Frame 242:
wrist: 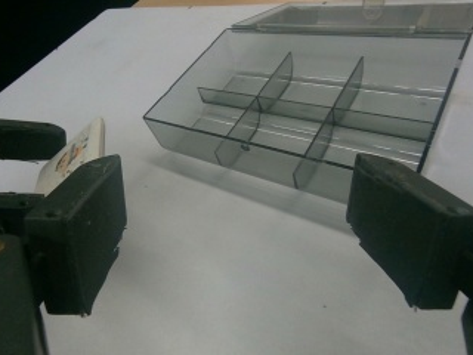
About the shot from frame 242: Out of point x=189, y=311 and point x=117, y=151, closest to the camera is point x=189, y=311.
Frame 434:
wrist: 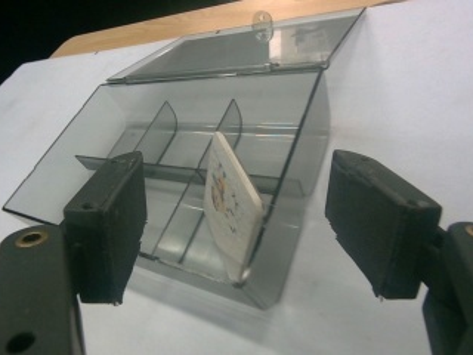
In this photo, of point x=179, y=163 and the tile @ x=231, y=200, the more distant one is point x=179, y=163.
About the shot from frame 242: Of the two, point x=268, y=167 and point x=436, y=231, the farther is point x=268, y=167.
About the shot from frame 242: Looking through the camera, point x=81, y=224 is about 2.6 in away.
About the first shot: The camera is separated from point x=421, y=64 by 9.1 in.
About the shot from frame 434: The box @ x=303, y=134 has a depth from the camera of 6.1 in.
